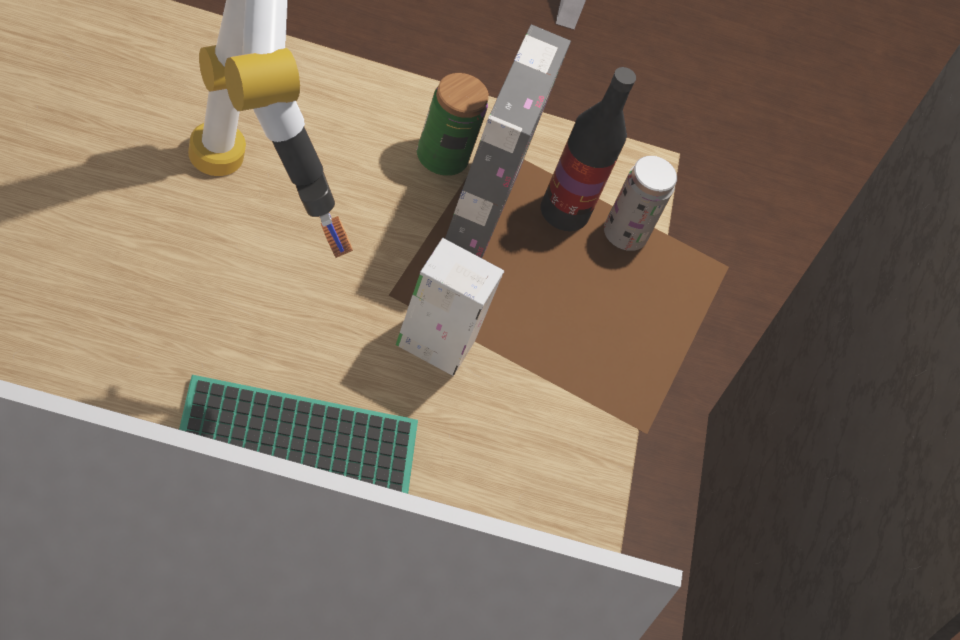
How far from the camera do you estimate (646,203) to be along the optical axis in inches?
91.11

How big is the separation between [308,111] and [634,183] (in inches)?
19.66

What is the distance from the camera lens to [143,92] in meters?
2.37

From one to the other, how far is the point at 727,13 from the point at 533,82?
1.73 m

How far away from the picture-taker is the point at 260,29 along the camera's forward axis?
5.859ft

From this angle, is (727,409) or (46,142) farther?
(727,409)

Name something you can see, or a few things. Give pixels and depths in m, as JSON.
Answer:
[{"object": "box", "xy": [448, 306], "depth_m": 2.113}, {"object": "jar", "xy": [452, 124], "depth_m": 2.312}]

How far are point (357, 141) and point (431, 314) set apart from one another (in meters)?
0.39

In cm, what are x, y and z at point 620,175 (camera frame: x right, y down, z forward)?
(21.4, -22.1, 249.3)

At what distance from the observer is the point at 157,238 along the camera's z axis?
2235 millimetres

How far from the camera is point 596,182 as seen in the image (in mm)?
2316

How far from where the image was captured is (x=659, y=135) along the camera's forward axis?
137.62 inches

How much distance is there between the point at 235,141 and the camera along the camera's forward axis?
91.09 inches

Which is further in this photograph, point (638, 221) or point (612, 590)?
point (638, 221)

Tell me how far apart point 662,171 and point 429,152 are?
0.34m

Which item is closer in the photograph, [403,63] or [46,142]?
[46,142]

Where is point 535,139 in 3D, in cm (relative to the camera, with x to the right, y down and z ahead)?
(8.5, -27.6, 249.3)

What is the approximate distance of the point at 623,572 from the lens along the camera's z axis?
1813 millimetres
